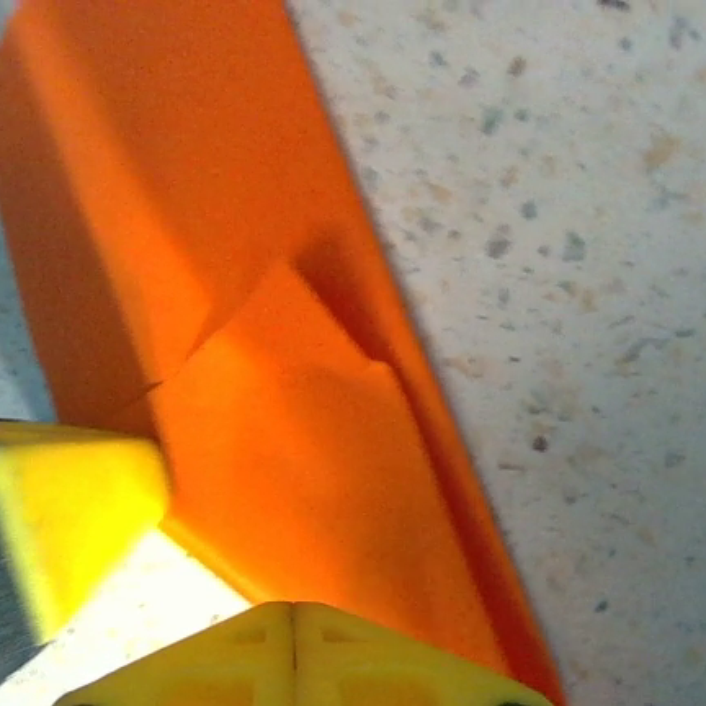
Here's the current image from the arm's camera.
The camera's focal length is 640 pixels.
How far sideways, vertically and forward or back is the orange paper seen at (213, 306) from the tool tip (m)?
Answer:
left: 0.015 m, up: 0.034 m, forward: 0.048 m
